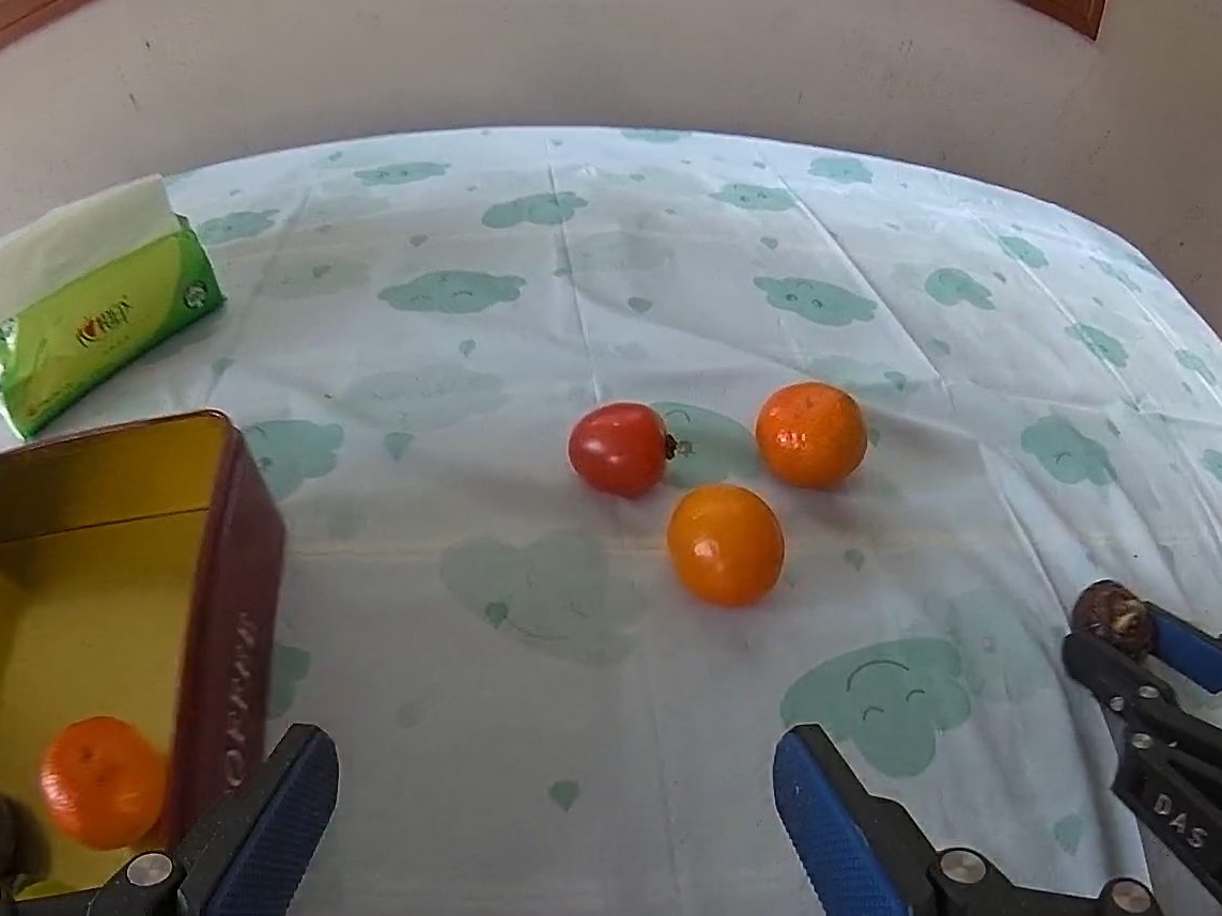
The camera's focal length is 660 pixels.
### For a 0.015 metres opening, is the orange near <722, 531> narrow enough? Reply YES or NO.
NO

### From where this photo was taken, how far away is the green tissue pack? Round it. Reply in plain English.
In camera coordinates, the green tissue pack has a depth of 0.24 metres.

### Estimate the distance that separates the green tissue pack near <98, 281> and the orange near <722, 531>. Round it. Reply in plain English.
distance from the green tissue pack near <98, 281> to the orange near <722, 531> is roughly 0.30 metres

